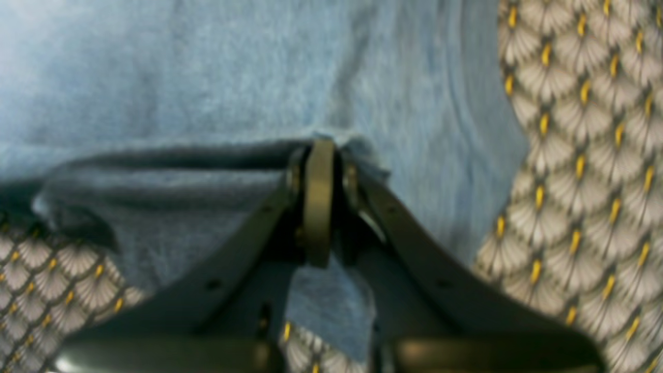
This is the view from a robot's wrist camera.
Verify: the surface at (x=407, y=238) has smaller depth from the camera than the surface at (x=655, y=212). Yes or no?
Answer: Yes
How much distance separates the camera from the surface at (x=646, y=161)?
Answer: About 15.9cm
Report the point-to-point distance between the surface at (x=646, y=161) and the surface at (x=243, y=122).
Answer: About 23.5cm
Guess how far the surface at (x=485, y=67) is from the lens.
Answer: About 17.5cm
Report the depth value at the surface at (x=243, y=122).
Answer: About 17.1cm
Depth reading at the surface at (x=207, y=97)?
Answer: About 17.6cm
